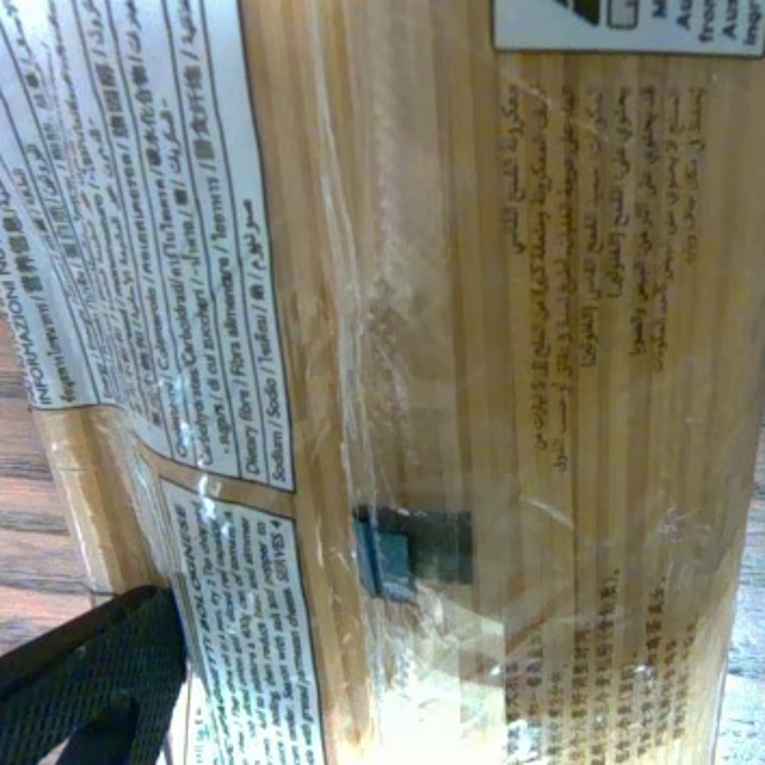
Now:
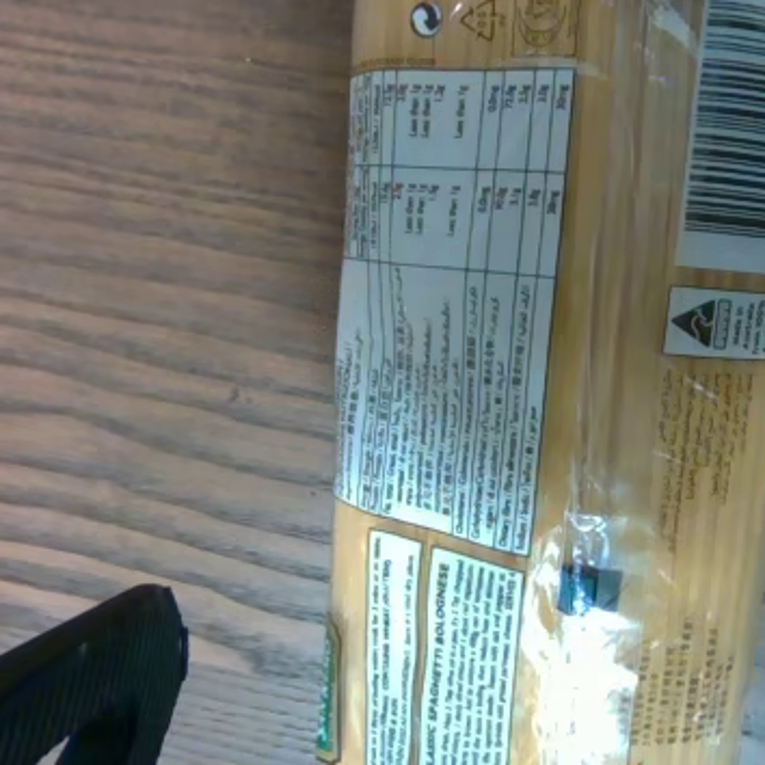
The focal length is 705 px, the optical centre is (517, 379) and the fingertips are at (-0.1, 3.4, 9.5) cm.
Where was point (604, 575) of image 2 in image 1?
[426, 528]
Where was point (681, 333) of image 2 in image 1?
out of view
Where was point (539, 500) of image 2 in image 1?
[294, 387]
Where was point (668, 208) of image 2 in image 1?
out of view
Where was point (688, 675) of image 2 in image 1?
[615, 667]
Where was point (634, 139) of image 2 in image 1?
out of view
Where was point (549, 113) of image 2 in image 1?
out of view
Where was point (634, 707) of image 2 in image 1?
[527, 727]
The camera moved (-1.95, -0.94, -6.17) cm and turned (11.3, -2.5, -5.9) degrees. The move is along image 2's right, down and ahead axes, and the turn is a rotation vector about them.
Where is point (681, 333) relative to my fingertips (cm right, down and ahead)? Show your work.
Match in image 1: out of view, so can't triangulate
Depth ~ 11.7 cm
Right of the camera = (x - centre x) * depth / focal length = (681 - 517) * 11.7 / 705 = 2.7 cm
Down from the camera = (y - centre y) * depth / focal length = (333 - 379) * 11.7 / 705 = -0.8 cm
From the fingertips = (right, down, depth) - fingertips = (2.7, -0.8, 11.7) - (-0.1, 3.4, 9.5) = (2.8, -4.2, 2.2) cm
If I closed now, would that point be between the fingertips? no
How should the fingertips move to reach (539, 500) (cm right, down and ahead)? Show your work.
Match in image 1: (294, 387)
Lens distortion: small
Corrected for the turn = (294, 387) rotated by (-11.3, 2.5, 5.9) degrees = (317, 505)
Disparity in x = 317 - 539 = -222 px
Pixels from centre = 317 - 517 = -200 px
Depth = (focal length * move right - pixels from centre * move ahead) / disparity = (705 * (-1.95) - (-200) * (-6.17)) / (-222) = (-1374.75 - 1234) / (-222) = -2608.75 / (-222) = 11.8 cm
Right of the camera = (x - centre x) * depth / focal length = (539 - 517) * 11.8 / 705 = 0.4 cm
Down from the camera = (y - centre y) * depth / focal length = (500 - 379) * 11.8 / 705 = 2.0 cm
From the fingertips = (right, down, depth) - fingertips = (0.4, 2.0, 11.8) - (-0.1, 3.4, 9.5) = (0.5, -1.4, 2.3) cm
If I closed now, would that point be between the fingertips? no
